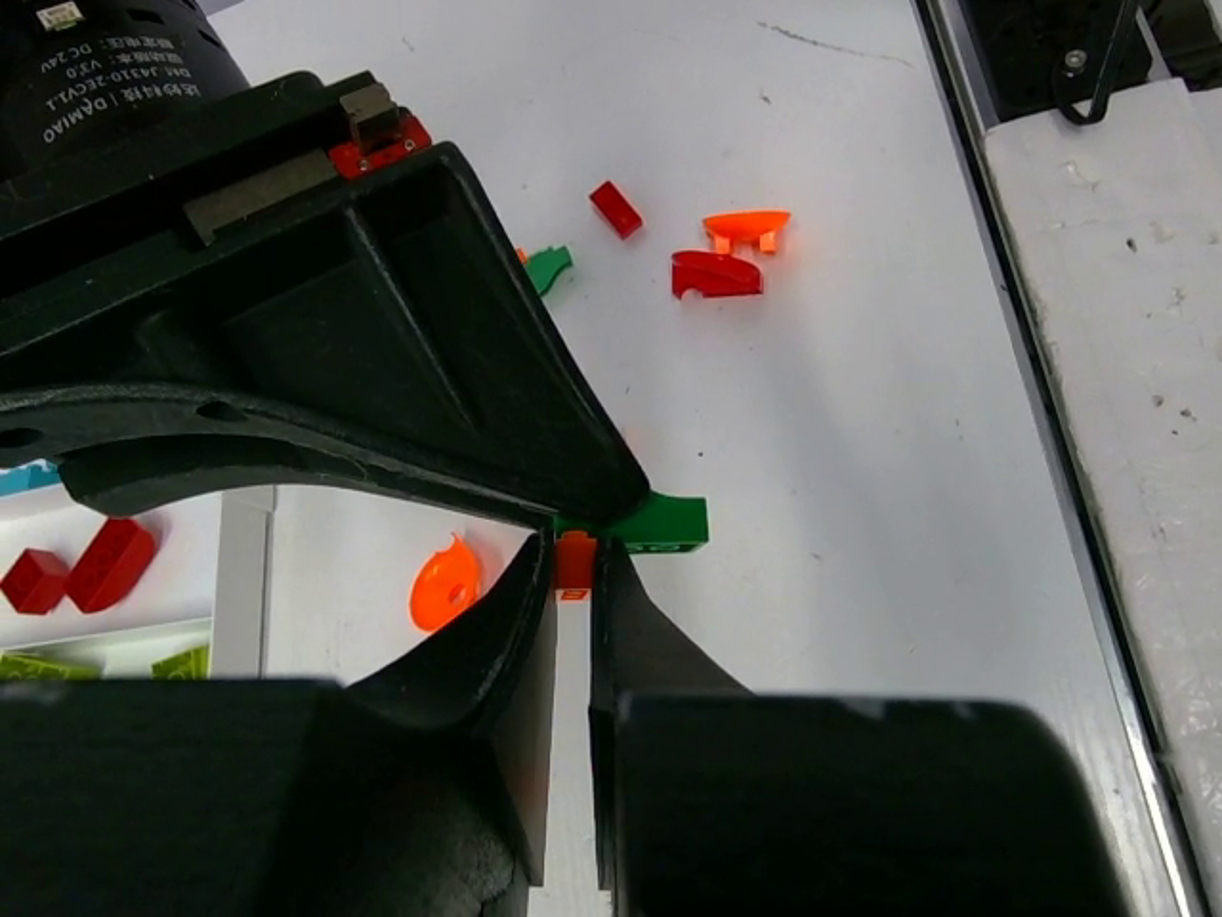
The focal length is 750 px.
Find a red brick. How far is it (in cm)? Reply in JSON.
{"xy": [615, 207], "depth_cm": 43.9}
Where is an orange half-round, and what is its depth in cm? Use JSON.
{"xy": [443, 589], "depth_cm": 40.2}
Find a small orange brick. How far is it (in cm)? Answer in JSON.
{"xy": [573, 566], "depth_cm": 12.9}
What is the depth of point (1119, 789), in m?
0.302
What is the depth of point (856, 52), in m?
0.433
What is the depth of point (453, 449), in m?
0.148
